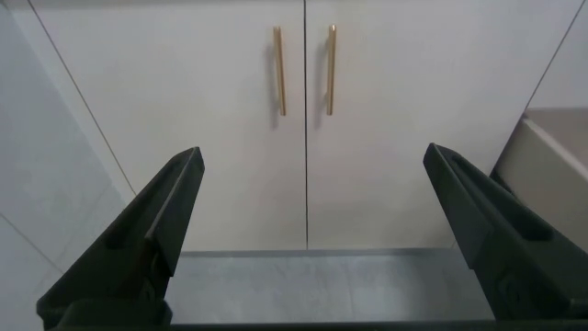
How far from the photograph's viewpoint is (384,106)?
1.783ft

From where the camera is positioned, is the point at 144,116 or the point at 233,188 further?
the point at 233,188

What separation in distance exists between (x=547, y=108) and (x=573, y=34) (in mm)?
137

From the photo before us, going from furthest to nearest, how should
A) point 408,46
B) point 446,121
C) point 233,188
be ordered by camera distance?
1. point 233,188
2. point 446,121
3. point 408,46

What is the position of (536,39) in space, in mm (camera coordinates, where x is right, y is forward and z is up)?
(382, 465, 205)

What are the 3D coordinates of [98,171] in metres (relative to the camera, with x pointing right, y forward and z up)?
(-0.405, 0.622, -0.004)

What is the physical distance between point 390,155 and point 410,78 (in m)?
0.172

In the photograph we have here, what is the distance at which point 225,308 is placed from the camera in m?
0.851

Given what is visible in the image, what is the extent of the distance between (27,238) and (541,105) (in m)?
0.907

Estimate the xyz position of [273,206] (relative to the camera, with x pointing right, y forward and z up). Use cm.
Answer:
(-4.7, 73.2, -8.9)

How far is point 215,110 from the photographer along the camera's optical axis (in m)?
0.547

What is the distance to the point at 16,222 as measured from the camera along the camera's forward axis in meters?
0.447

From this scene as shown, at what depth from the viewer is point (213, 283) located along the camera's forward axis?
2.990 feet

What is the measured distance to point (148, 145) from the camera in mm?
597

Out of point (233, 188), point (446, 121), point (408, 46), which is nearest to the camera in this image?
point (408, 46)

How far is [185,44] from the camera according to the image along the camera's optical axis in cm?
46.5

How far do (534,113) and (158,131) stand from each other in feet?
2.344

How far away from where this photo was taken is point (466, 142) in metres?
0.603

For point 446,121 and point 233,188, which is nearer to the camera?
point 446,121

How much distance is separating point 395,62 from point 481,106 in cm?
19.7

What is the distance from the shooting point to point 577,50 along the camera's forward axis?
0.479 m

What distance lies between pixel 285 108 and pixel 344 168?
20.4 cm

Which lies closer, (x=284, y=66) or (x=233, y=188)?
(x=284, y=66)
